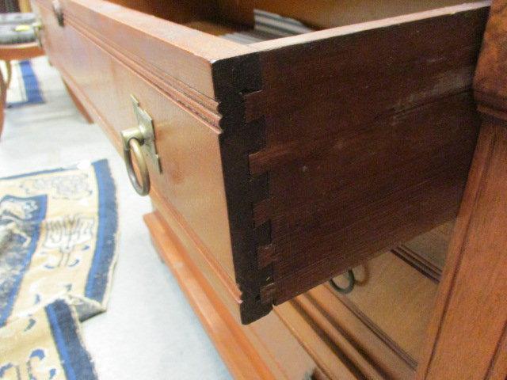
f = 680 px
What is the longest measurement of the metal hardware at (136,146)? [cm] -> about 7.3 cm
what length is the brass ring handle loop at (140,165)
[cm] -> about 4.5 cm
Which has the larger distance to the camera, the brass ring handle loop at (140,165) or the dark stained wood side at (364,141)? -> the brass ring handle loop
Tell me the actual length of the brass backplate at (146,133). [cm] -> about 6.0 cm
